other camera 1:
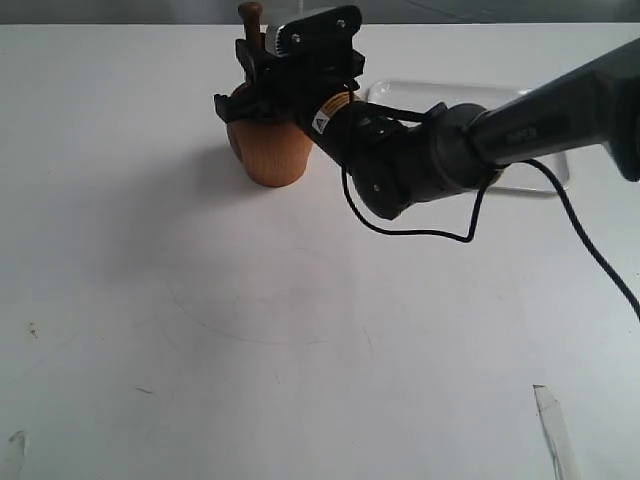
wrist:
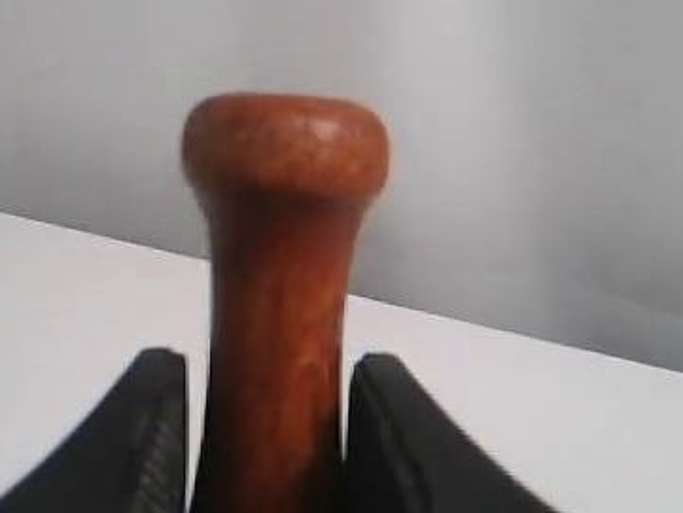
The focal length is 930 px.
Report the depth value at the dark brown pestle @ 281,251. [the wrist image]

4.3 in

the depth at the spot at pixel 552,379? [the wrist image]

16.6 in

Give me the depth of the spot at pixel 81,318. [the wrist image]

19.1 in

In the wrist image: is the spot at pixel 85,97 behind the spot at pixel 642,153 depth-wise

yep

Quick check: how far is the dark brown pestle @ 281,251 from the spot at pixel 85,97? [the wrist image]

23.5 in

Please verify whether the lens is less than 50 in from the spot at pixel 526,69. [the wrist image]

yep

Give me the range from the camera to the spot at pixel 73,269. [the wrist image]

21.1 in

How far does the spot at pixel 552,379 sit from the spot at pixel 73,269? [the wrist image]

10.9 in

